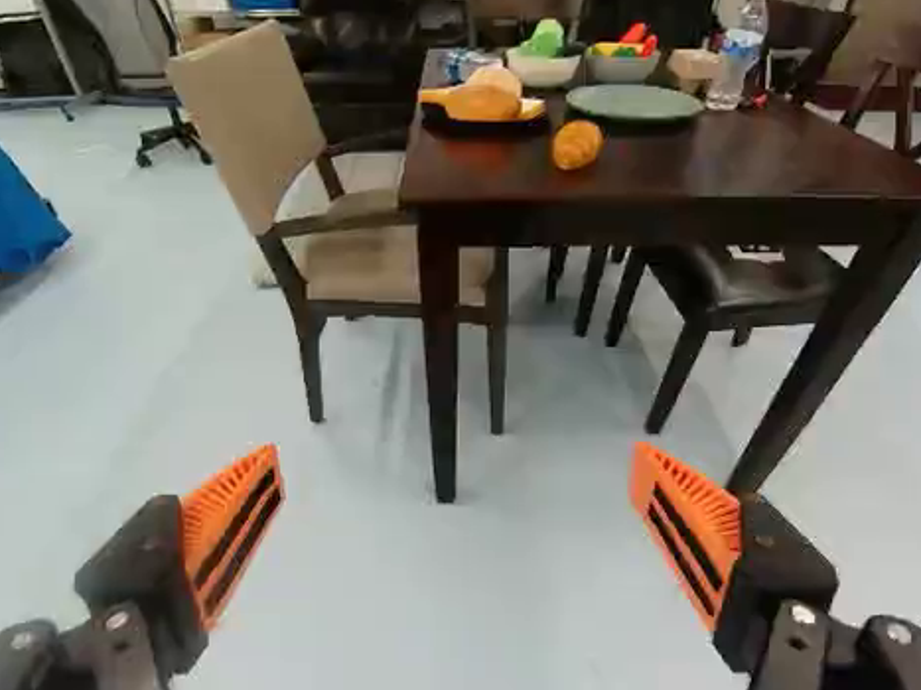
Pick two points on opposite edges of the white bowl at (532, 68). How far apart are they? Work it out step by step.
Actual span ≈ 14.5 cm
Edges: (508, 65), (574, 74)
Apparent span = sqrt((574 - 508)^2 + (74 - 65)^2) = 67 px
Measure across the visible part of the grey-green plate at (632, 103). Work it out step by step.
Actual span ≈ 25.7 cm
Edges: (568, 103), (701, 103)
Apparent span = 701 - 568 = 133 px
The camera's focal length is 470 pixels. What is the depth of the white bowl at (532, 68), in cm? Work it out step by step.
Depth = focal length * actual span / apparent span = 470 * 14.5 / 67 = 101.7 cm
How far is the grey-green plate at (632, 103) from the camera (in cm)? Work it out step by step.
Depth = focal length * actual span / apparent span = 470 * 25.7 / 133 = 90.8 cm
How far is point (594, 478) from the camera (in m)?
1.080
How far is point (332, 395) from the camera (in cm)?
129.4
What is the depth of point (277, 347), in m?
1.453
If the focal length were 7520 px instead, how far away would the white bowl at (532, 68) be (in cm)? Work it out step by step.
Depth = focal length * actual span / apparent span = 7520 * 14.5 / 67 = 1627.5 cm
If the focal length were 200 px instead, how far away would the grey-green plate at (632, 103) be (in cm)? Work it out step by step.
Depth = focal length * actual span / apparent span = 200 * 25.7 / 133 = 38.6 cm
